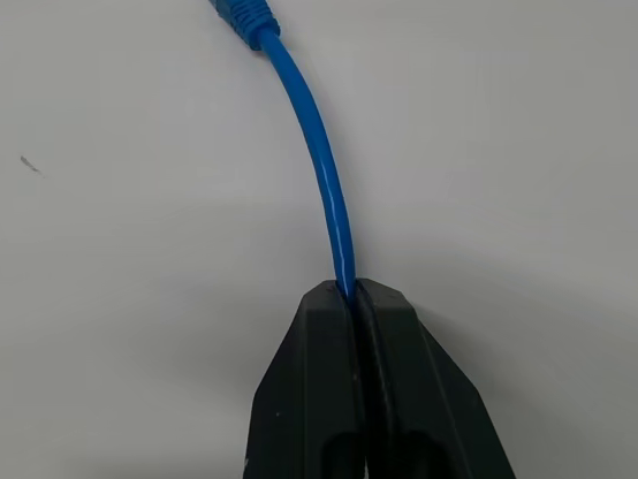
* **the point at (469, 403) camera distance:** 2.5 in
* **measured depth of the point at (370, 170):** 4.6 in
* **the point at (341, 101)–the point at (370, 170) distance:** 0.9 in
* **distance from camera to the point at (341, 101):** 5.0 in
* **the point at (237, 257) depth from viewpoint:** 4.3 in
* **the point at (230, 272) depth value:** 4.3 in
